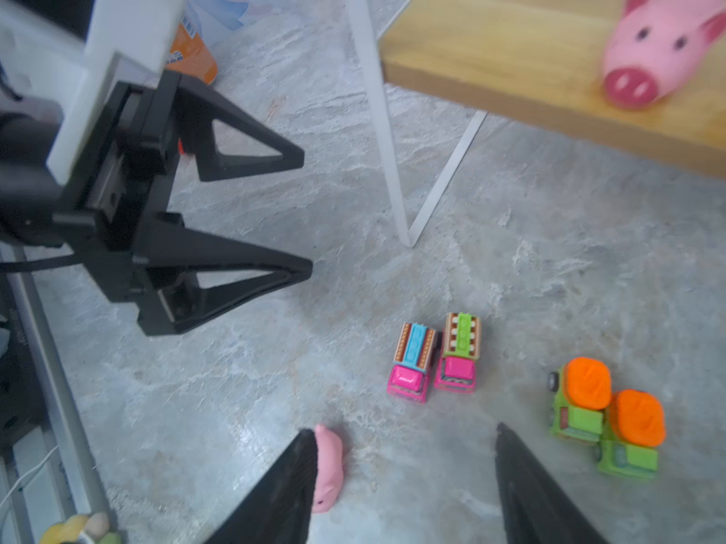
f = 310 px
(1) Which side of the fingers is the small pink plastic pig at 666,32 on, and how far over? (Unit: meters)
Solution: The left/right gap between the gripper fingers and the small pink plastic pig at 666,32 measures 0.085 meters to the right.
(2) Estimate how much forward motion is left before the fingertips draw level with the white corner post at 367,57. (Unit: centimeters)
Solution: For the fingertips to be even with the white corner post at 367,57, the arm must advance 10.9 centimeters.
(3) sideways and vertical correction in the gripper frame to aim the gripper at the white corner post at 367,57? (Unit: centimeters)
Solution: To line the gripper up with the white corner post at 367,57 in its own frame, it should move 1.6 centimeters to the left and 10.7 centimeters up.
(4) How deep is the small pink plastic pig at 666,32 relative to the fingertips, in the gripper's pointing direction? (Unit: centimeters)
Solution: Looking down the gripper's axis, the fingertips are behind the small pink plastic pig at 666,32 by 5.6 centimeters.
